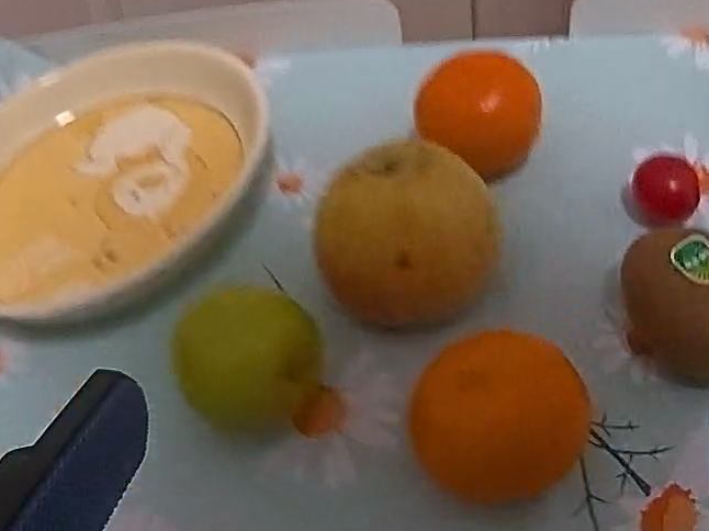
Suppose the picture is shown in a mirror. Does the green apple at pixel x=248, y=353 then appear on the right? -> Yes.
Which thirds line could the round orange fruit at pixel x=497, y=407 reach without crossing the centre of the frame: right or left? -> Right.
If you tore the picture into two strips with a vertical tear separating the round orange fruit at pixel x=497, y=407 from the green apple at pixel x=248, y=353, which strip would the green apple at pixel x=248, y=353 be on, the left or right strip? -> Left.
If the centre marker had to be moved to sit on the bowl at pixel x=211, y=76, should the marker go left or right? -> Left.
